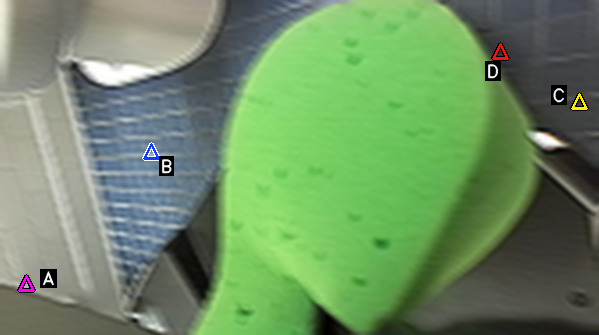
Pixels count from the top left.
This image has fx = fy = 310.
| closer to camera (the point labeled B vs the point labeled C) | the point labeled C |
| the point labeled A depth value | 90.4 cm |
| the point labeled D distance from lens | 43.8 cm |
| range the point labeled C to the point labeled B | 88.0 cm |
